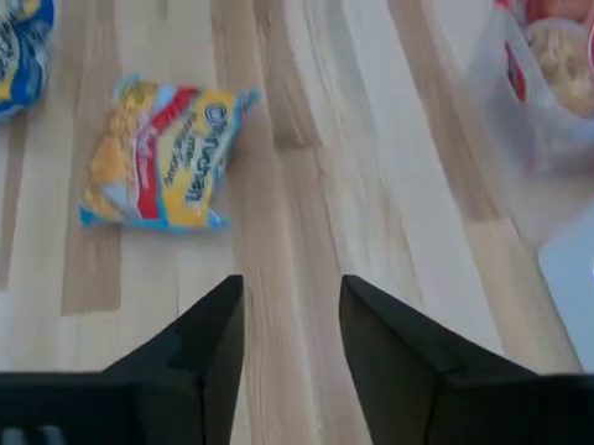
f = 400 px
Operator: fingertips—the packet located at <156, 166> distance?
Robot: roughly 0.22 meters
